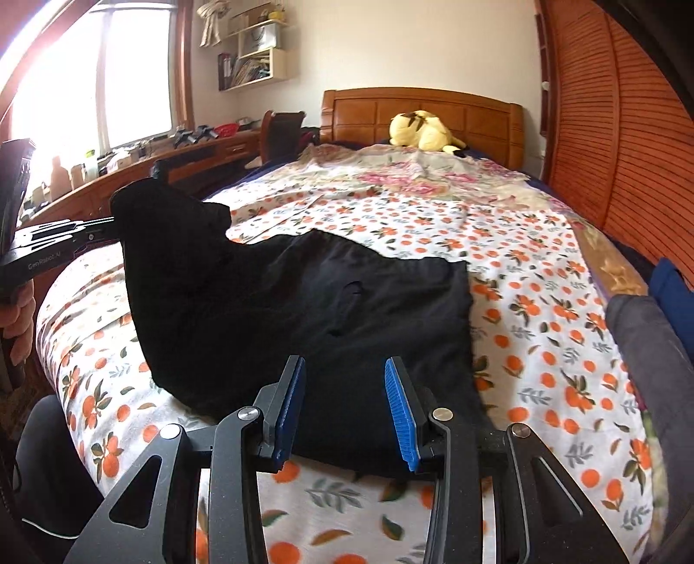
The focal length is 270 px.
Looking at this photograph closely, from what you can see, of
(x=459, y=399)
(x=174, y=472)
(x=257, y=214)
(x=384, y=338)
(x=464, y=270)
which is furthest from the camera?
(x=257, y=214)

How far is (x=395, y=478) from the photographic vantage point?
0.495 feet

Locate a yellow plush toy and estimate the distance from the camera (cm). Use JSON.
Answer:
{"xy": [421, 130], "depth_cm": 135.0}

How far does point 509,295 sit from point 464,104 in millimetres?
1697

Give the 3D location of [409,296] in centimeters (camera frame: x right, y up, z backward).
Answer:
(6.9, -0.3, -29.1)

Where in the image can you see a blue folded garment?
(674, 305)

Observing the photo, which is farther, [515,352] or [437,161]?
[437,161]

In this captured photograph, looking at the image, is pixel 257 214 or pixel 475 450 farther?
pixel 257 214

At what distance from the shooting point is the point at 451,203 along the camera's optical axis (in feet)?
2.307

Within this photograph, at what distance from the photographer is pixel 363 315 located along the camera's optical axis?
0.883 feet

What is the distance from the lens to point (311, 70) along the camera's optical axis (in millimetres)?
1529

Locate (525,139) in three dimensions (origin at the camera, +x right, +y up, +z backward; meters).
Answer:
(1.261, 1.083, -1.339)

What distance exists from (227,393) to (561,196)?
156.3 centimetres

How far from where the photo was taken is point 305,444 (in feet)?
0.529

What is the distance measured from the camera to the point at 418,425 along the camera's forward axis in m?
0.071

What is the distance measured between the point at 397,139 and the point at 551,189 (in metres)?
0.939

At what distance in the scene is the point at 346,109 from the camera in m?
1.597

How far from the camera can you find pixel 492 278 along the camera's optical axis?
38.0cm

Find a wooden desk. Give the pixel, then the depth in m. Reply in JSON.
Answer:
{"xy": [130, 174], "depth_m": 0.865}

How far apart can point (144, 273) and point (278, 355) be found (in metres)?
0.143
